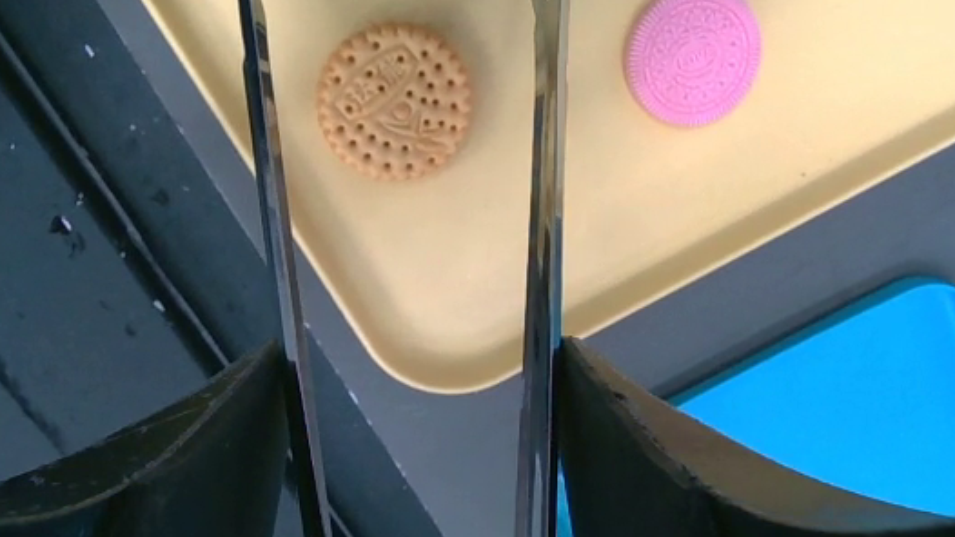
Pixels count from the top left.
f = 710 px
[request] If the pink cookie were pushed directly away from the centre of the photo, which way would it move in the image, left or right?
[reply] right
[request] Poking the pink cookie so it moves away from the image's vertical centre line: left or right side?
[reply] left
